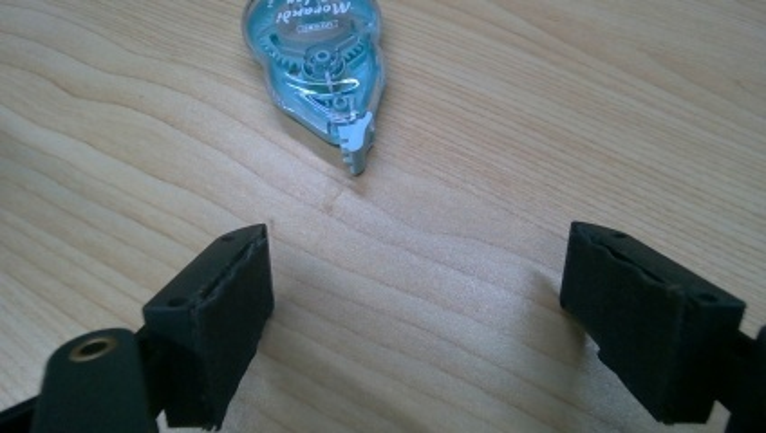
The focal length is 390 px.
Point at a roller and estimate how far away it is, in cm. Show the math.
Position in the image: (317, 55)
Endpoints: (268, 87), (383, 87)
Size in the image = 383 - 268 = 115 px
Actual size: about 3.9 cm
Depth = focal length * actual size / size in the image = 390 * 3.9 / 115 = 13.2 cm
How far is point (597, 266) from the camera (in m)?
0.076
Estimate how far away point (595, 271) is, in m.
0.077
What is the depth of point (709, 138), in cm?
13.2
